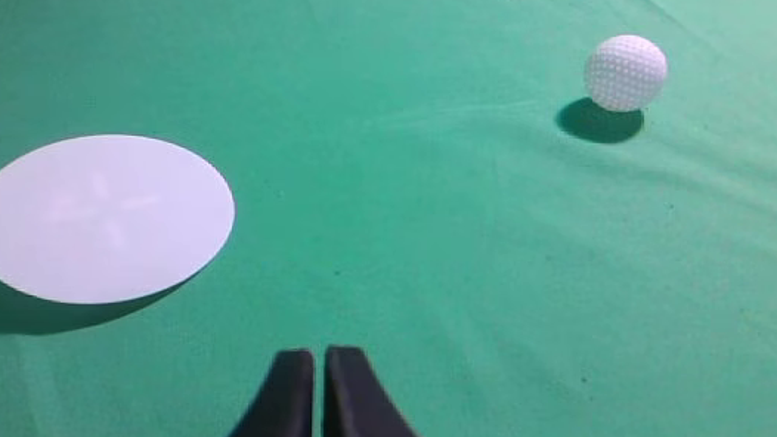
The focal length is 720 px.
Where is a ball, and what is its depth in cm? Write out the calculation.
Pixel: (625, 74)
Edge pixels: (621, 111), (629, 36)
Size in pixels = sqrt((629 - 621)**2 + (111 - 36)**2) = 75 px
Actual size ~ 3.8 cm
Distance from the camera = focal length * actual size / size in pixels = 720 * 3.8 / 75 = 36.5 cm
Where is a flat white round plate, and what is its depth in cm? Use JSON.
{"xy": [102, 219], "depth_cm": 34.0}
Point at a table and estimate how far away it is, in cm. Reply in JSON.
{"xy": [427, 253], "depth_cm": 32.2}
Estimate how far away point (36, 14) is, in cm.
52.8
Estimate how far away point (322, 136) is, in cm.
39.6
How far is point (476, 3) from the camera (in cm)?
51.3
